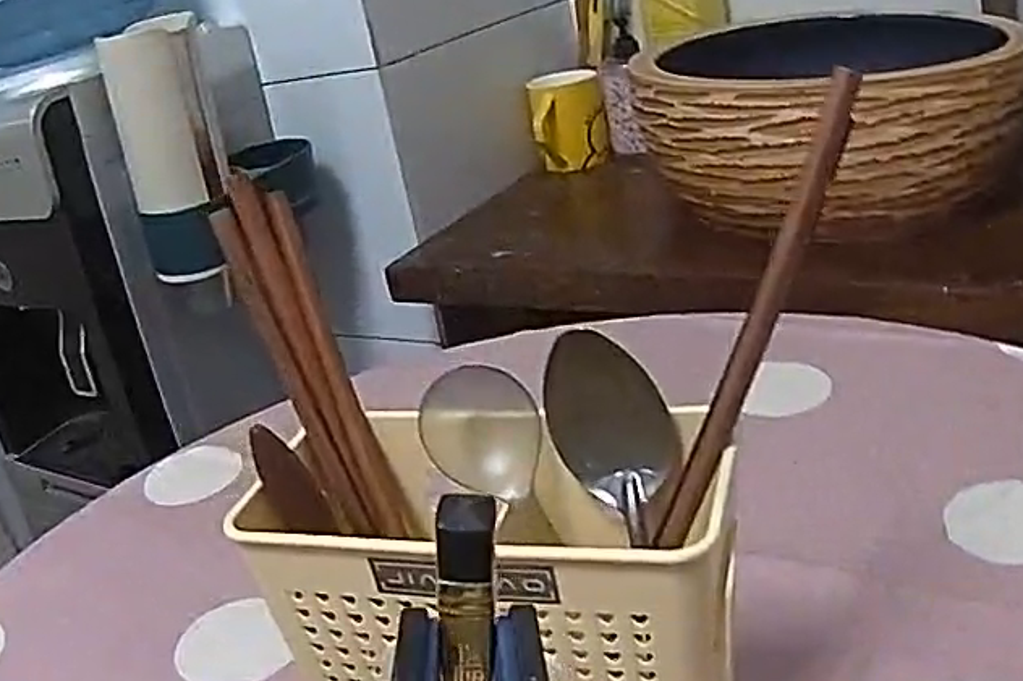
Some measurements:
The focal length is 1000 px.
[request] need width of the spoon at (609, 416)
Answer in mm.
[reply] 52
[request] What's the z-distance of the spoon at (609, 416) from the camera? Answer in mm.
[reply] 291
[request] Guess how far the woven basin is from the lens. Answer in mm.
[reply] 661
